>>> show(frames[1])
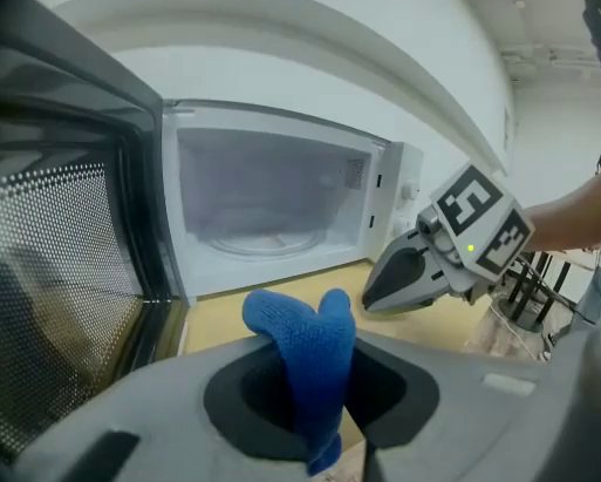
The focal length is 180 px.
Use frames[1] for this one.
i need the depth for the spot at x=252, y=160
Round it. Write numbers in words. forty-four centimetres
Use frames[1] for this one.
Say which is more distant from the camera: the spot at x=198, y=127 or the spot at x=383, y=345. the spot at x=198, y=127
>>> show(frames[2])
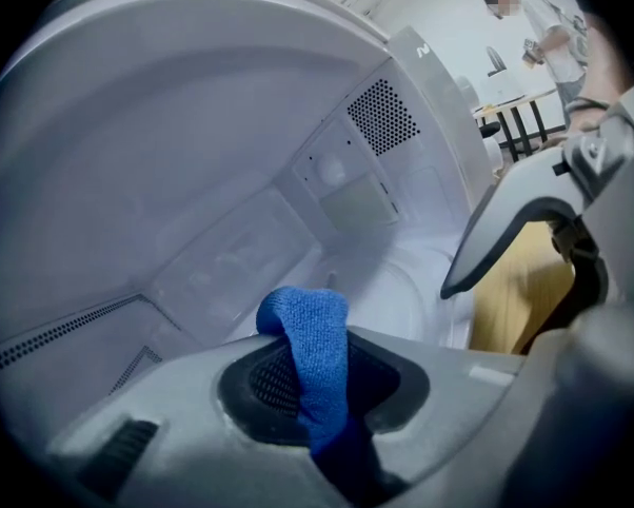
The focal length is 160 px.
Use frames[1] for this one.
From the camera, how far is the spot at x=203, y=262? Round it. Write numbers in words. twenty-five centimetres
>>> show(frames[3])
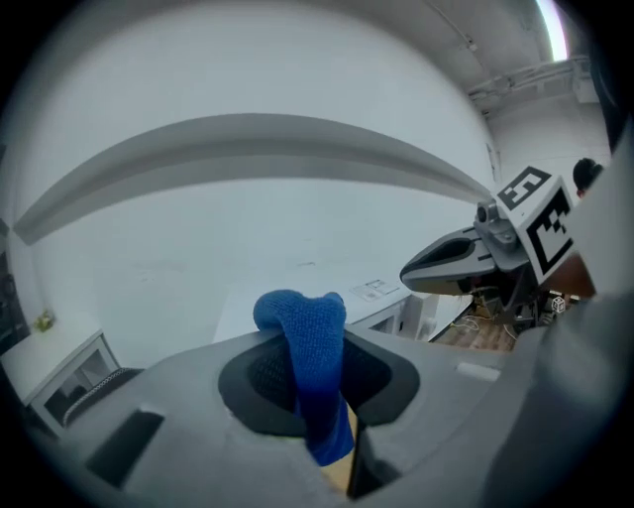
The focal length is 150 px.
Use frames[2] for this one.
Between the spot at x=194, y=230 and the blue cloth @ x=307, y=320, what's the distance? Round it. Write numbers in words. twenty-two centimetres
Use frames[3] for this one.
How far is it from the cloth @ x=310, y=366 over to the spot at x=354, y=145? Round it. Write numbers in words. seventy-six centimetres
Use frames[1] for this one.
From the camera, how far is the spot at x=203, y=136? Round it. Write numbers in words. nineteen centimetres
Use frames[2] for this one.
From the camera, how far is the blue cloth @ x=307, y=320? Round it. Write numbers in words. seven centimetres
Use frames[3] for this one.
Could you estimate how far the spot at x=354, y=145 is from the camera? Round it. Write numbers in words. fifty-eight centimetres
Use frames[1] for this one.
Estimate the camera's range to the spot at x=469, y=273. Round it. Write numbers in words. twelve centimetres
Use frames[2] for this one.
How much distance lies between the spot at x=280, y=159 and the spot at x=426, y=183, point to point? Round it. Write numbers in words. nineteen centimetres
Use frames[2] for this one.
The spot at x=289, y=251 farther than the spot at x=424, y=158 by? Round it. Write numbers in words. twenty centimetres
